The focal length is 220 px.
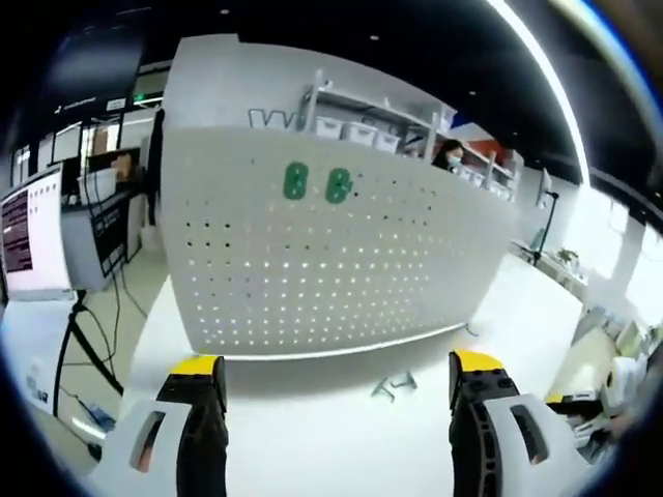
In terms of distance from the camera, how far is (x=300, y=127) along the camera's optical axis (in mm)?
2329

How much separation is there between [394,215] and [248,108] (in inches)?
104.24

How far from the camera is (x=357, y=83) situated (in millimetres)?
2259

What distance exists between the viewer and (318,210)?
268mm

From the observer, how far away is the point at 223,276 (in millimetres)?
269

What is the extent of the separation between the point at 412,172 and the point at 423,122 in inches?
101.49

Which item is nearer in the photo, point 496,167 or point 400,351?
point 400,351

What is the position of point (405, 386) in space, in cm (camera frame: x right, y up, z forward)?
(13.7, -25.7, 35.3)

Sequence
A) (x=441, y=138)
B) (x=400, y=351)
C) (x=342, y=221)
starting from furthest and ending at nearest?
1. (x=441, y=138)
2. (x=400, y=351)
3. (x=342, y=221)

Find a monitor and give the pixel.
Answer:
[30, 232]

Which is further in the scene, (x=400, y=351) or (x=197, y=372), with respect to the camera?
(x=400, y=351)

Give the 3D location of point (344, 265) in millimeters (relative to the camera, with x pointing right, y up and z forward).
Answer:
(14, -17, 318)

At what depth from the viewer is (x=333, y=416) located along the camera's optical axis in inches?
11.12

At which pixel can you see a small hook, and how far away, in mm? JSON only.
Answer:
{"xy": [394, 386], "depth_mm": 351}

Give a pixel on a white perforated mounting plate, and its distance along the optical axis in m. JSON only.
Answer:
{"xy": [332, 258], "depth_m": 0.306}

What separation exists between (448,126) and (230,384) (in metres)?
3.32

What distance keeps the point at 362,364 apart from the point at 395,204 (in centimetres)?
30.7

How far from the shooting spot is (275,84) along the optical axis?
6.546 feet

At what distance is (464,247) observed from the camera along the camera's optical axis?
39.1 cm

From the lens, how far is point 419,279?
0.38m
